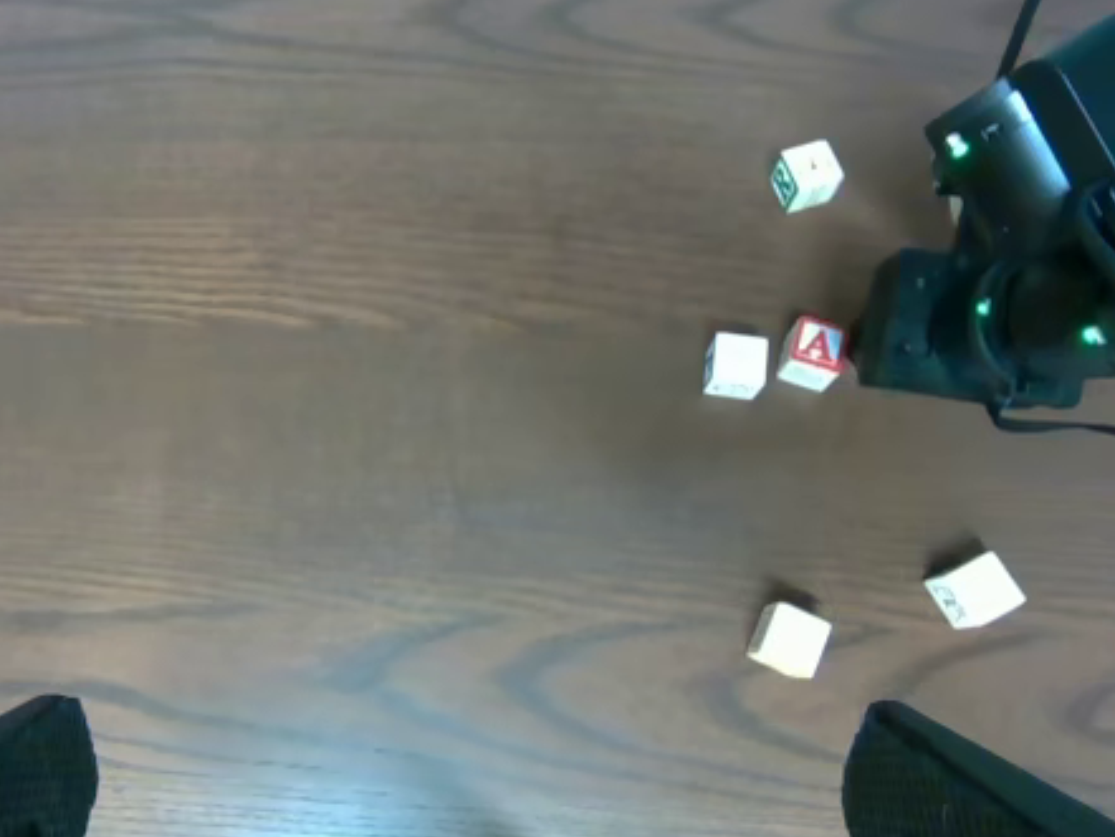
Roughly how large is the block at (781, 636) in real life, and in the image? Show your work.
Actual size ~ 3.4 cm
Edges: (756, 627), (820, 652)
Size in the image = sqrt((820 - 756)**2 + (652 - 627)**2) = 69 px
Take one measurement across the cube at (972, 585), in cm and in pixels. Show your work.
Actual size ~ 3.2 cm
Edges: (962, 565), (990, 621)
Size in the image = sqrt((990 - 962)**2 + (621 - 565)**2) = 63 px
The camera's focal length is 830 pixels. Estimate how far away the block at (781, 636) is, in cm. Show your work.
Depth = focal length * actual size / size in the image = 830 * 3.4 / 69 = 40.9 cm
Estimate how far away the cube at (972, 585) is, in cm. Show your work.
Depth = focal length * actual size / size in the image = 830 * 3.2 / 63 = 42.2 cm
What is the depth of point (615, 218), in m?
0.54
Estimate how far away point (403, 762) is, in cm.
45.7
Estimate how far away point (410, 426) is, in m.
0.51
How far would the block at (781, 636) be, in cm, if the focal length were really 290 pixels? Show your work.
Depth = focal length * actual size / size in the image = 290 * 3.4 / 69 = 14.3 cm
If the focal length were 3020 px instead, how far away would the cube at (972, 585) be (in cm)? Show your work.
Depth = focal length * actual size / size in the image = 3020 * 3.2 / 63 = 153.4 cm
